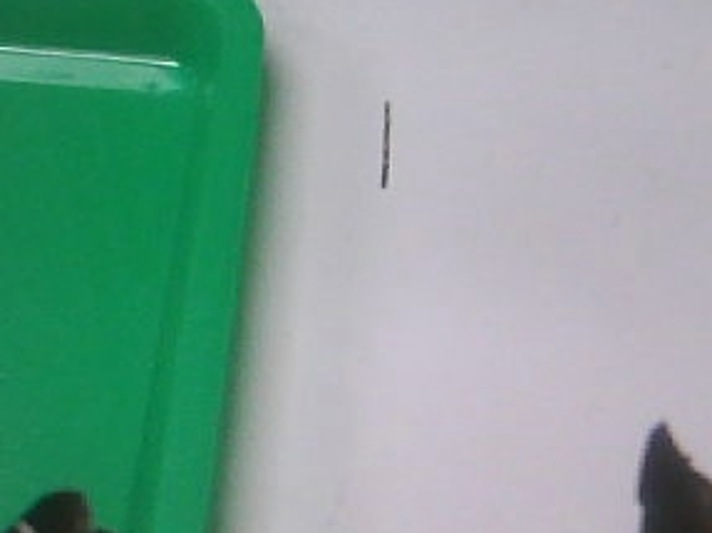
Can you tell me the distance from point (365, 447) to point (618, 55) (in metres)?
0.18

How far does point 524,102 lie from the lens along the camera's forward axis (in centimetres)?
43.2

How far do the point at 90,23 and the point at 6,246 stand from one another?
87 millimetres

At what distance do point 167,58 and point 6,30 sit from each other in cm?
5.6

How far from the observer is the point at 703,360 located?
0.38 metres

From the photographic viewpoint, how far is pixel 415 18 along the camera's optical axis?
0.45 metres

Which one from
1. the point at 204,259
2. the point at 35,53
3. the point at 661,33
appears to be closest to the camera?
the point at 204,259

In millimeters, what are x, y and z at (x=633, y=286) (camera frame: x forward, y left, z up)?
(394, -89, -6)

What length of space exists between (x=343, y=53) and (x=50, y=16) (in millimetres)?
103

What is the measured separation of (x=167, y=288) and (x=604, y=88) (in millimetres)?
174

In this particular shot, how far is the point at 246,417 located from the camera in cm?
35.9

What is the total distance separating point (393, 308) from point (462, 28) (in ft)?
0.41

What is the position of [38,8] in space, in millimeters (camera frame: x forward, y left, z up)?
(415, 108, 88)

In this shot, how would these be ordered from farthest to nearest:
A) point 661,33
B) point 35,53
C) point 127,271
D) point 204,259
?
point 661,33, point 35,53, point 127,271, point 204,259

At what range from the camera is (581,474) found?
35.8 centimetres

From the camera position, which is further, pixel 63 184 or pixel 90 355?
pixel 63 184

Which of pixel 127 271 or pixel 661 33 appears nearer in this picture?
pixel 127 271

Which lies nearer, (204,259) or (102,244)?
(204,259)

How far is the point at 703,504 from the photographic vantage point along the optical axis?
10.4cm

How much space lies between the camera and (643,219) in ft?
1.34

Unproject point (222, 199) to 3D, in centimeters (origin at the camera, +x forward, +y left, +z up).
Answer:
(36.9, 4.1, 2.0)

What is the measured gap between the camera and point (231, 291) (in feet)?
1.15

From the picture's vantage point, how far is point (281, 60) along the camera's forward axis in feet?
1.42
